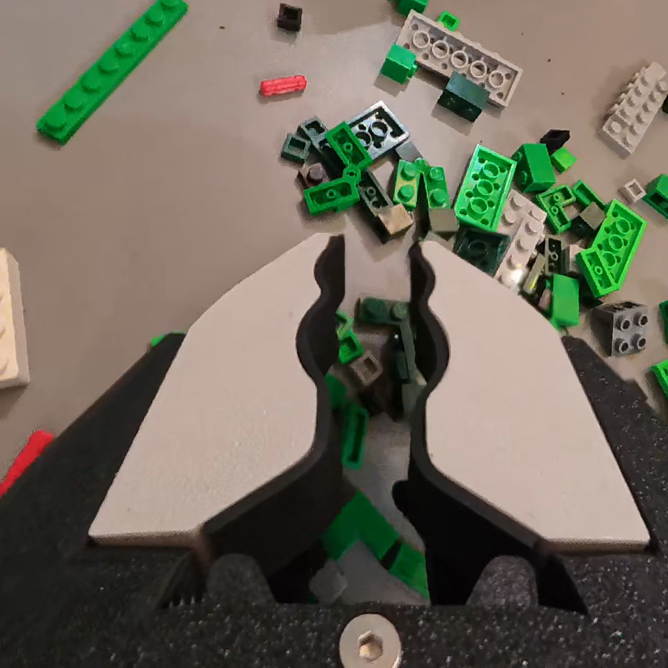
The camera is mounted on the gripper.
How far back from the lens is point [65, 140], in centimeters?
~15.2 centimeters
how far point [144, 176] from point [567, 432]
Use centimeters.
~13.4 centimeters
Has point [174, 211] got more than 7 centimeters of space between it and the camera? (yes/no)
Yes
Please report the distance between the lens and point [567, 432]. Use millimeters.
~75 millimeters
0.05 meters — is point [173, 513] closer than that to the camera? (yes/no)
No
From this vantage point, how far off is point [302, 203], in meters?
~0.165 meters
